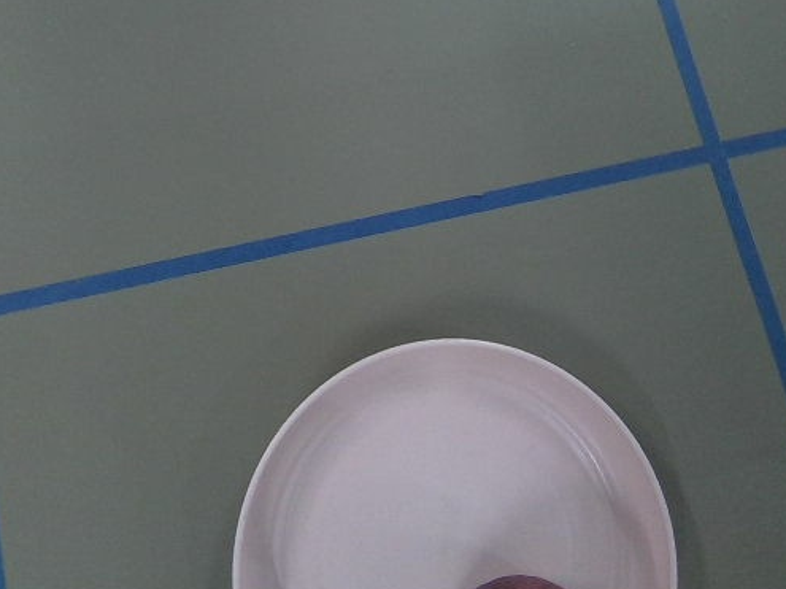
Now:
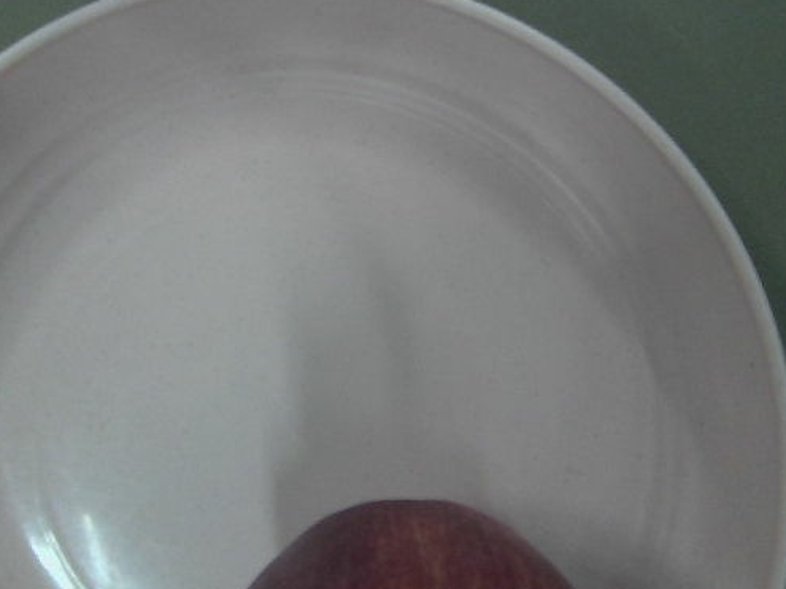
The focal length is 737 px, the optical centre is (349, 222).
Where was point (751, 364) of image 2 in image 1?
[654, 510]
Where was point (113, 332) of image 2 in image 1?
[361, 499]
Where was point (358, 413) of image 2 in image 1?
[478, 537]
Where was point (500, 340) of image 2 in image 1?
[543, 500]
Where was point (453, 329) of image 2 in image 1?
[521, 495]
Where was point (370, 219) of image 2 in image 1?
[481, 442]
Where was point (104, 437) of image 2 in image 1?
[356, 552]
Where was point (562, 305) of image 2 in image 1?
[571, 483]
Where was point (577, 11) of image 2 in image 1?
[569, 343]
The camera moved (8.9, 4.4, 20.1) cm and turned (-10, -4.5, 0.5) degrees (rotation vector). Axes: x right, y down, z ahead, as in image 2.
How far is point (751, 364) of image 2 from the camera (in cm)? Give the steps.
Same point in image 1: (654, 510)
Lens distortion: small
With the camera's turn undone = (654, 510) rotated by (10, 4.5, -0.5) degrees = (708, 374)
Disparity in x = 708 - 751 = -43 px
Pixels from centre = 708 - 349 = 359 px
Depth = (focal length × move right - pixels from centre × move ahead) / disparity = (737 × 8.9 - 359 × 20.1) / (-43) = (6559.3 - 7215.9) / (-43) = -656.6 / (-43) = 15.3 cm
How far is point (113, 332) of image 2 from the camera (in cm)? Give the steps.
Same point in image 1: (361, 499)
Lens distortion: small
With the camera's turn undone = (361, 499) rotated by (10, 4.5, -0.5) degrees = (419, 360)
Disparity in x = 419 - 113 = 306 px
Pixels from centre = 419 - 349 = 70 px
Depth = (focal length × move right - pixels from centre × move ahead) / disparity = (737 × 8.9 - 70 × 20.1) / 306 = (6559.3 - 1407) / 306 = 5152.3 / 306 = 16.8 cm
